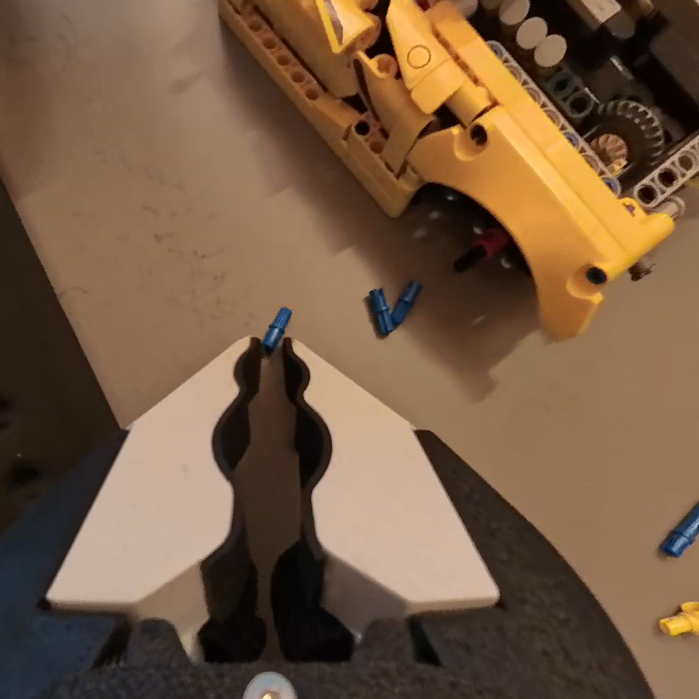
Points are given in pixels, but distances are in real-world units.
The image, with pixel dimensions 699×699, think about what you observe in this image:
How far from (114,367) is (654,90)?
20.3 cm

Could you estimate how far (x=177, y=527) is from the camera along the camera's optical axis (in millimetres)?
68

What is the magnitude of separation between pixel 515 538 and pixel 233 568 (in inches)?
1.79

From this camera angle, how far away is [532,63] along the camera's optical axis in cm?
15.6

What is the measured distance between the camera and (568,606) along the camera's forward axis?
0.215 feet

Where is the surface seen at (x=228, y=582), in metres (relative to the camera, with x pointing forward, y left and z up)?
(0.067, 0.020, -0.038)

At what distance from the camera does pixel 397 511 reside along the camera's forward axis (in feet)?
0.252

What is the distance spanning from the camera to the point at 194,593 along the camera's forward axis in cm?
6.2

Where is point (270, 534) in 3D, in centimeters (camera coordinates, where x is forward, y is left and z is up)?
(13.9, 2.7, -6.1)

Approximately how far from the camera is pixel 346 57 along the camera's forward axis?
14.1 cm

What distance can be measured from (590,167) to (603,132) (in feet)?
0.166

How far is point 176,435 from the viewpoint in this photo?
88 mm

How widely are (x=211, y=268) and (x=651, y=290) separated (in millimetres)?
160

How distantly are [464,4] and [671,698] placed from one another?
0.727ft

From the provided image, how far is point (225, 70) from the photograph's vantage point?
17.0 centimetres

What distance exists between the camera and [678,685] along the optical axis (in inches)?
6.29

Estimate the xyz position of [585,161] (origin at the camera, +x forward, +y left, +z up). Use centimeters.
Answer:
(13.5, -5.8, 4.7)
